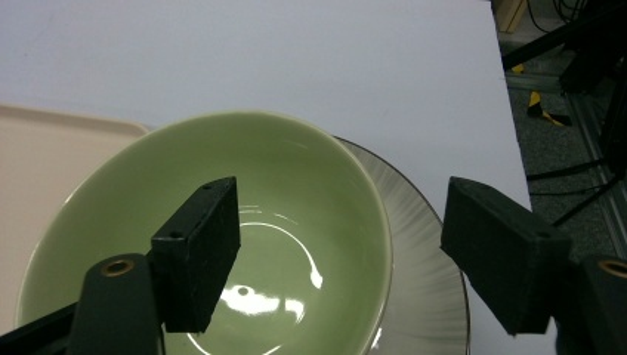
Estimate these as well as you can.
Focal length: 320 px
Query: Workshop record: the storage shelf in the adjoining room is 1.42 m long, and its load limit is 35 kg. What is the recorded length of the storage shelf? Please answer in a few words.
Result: 1.42 m
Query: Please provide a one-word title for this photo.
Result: Tableware
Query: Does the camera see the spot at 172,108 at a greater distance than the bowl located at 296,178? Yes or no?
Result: yes
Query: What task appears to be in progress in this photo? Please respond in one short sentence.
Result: The gripper appears to be positioned to grasp a piece of tableware.
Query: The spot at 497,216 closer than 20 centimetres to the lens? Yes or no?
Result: yes
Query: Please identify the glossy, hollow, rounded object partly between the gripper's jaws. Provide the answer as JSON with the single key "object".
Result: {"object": "bowl"}
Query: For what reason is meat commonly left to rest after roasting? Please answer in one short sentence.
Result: Resting helps the meat retain its juices when it is carved.
